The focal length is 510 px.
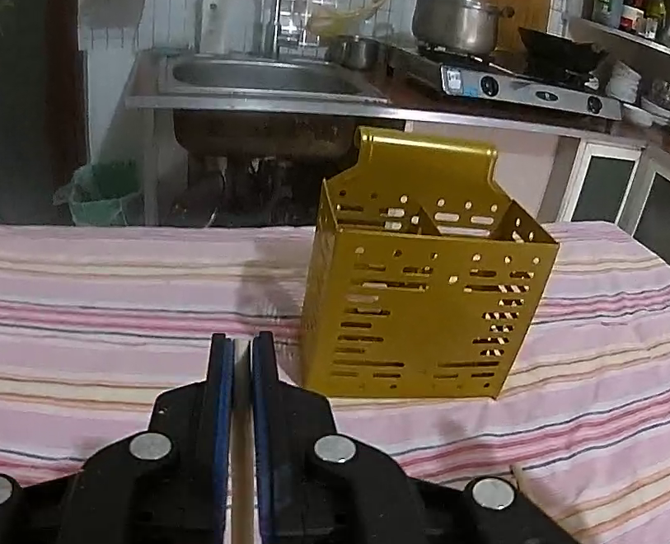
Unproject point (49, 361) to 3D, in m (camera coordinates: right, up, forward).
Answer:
(-0.196, -0.067, 0.312)

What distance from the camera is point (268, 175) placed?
1450mm

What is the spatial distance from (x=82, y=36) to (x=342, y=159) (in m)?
0.87

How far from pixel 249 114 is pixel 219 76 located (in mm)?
169

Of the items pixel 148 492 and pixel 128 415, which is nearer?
pixel 148 492

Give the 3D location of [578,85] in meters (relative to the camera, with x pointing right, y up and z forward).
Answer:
(0.804, 0.562, 1.423)

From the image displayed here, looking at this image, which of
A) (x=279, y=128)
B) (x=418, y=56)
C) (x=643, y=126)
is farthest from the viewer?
(x=643, y=126)

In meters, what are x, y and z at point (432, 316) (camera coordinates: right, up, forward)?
(0.063, -0.029, 0.321)

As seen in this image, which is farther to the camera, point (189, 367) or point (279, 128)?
point (279, 128)

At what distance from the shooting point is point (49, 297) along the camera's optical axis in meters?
0.36

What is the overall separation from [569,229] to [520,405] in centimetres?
34.7

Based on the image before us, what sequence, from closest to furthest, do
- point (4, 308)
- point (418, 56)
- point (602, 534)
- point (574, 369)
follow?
1. point (602, 534)
2. point (4, 308)
3. point (574, 369)
4. point (418, 56)

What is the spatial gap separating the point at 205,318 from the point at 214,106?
26.80 inches

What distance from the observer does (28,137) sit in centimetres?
139.9

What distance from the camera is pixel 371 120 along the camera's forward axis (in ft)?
3.85

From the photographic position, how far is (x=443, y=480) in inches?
11.65

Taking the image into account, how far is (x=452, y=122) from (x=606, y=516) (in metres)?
1.00

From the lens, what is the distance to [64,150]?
1.46m

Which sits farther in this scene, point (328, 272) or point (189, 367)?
point (189, 367)

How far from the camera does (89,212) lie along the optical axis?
1.20m

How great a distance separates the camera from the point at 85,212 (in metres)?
1.20

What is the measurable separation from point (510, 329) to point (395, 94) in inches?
38.23

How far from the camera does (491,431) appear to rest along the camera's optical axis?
0.34m
